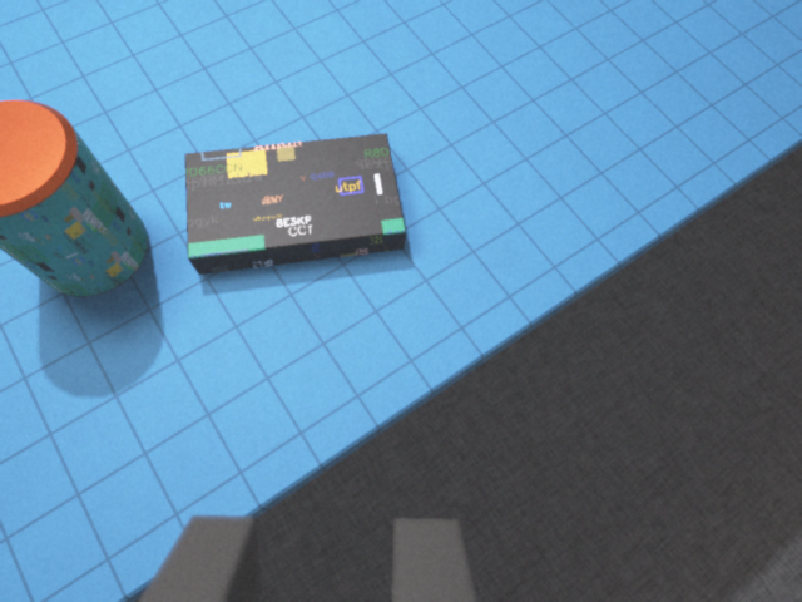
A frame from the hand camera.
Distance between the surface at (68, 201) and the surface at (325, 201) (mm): 152
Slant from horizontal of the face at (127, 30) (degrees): 0
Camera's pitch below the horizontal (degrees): 68
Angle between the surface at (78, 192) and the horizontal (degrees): 90
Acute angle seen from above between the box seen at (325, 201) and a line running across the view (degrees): 9
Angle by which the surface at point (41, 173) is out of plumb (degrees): 89
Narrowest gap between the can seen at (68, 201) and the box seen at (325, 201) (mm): 33
